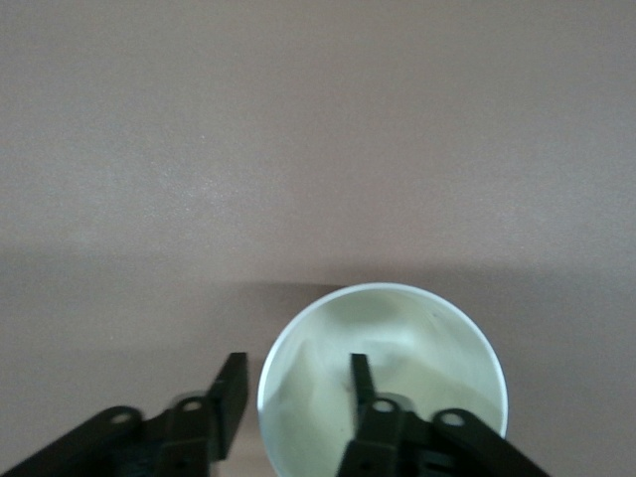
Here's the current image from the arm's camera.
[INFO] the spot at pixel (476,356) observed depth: 12.8 cm.
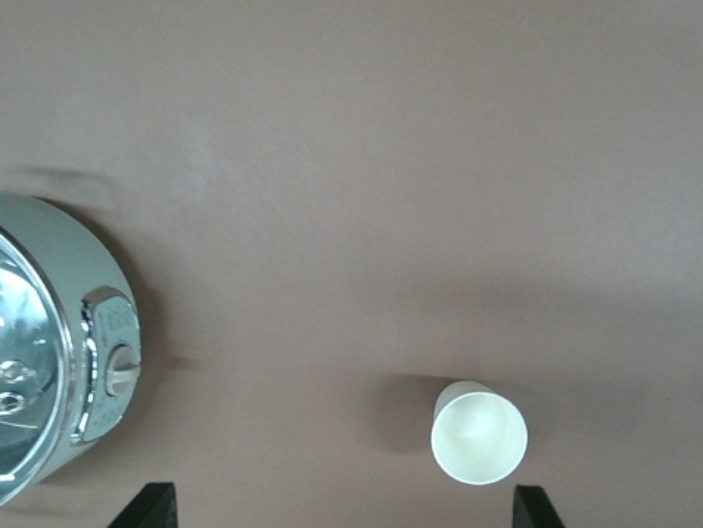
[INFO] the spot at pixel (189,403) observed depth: 53.7 cm.
